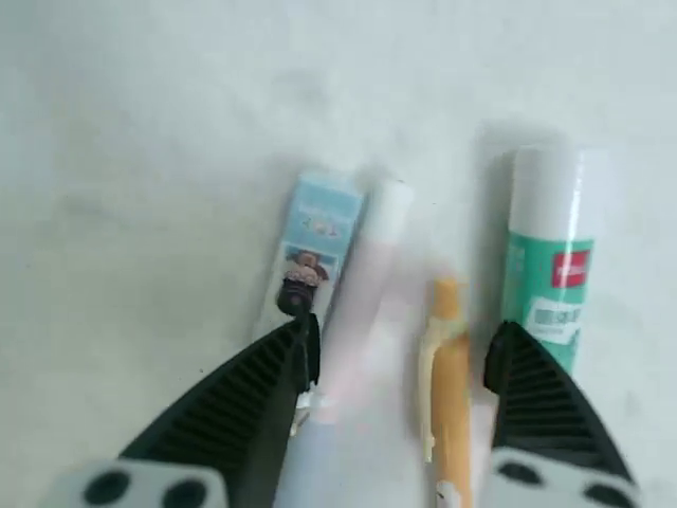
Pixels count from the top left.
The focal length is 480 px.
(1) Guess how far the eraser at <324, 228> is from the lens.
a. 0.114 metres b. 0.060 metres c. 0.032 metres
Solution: a. 0.114 metres
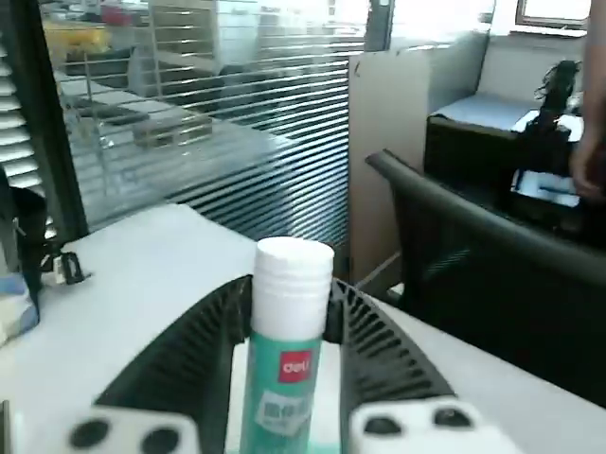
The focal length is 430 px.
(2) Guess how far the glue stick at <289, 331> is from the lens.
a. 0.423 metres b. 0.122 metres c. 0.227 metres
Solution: b. 0.122 metres
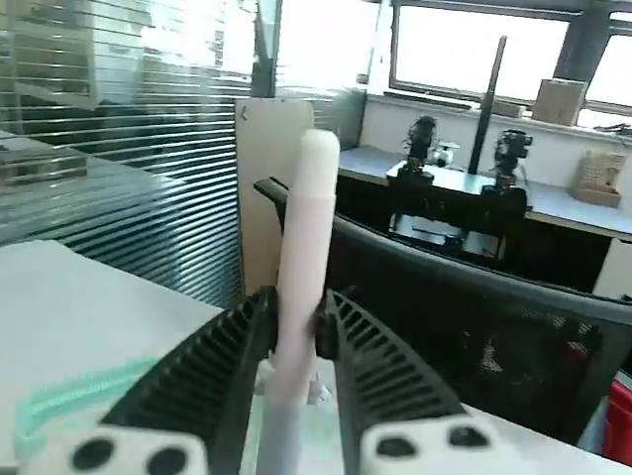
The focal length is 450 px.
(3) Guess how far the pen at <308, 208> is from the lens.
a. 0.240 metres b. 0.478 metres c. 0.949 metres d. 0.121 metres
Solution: d. 0.121 metres
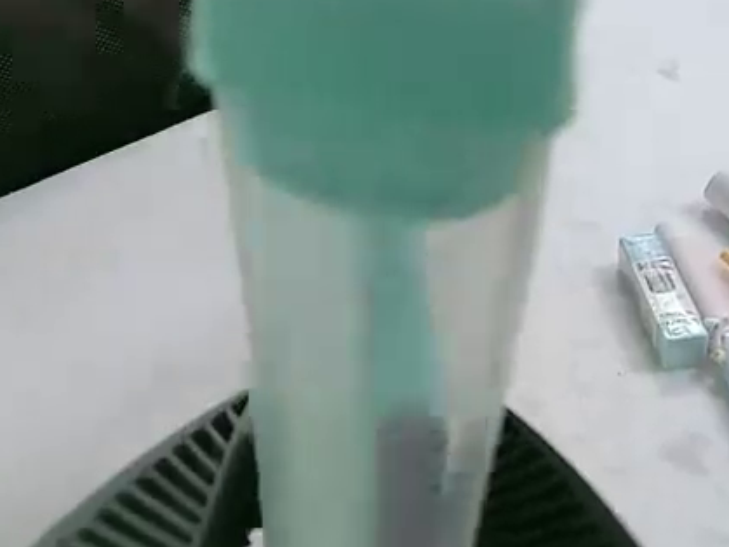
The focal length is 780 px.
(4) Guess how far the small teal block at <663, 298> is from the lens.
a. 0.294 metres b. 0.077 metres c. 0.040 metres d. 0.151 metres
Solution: a. 0.294 metres
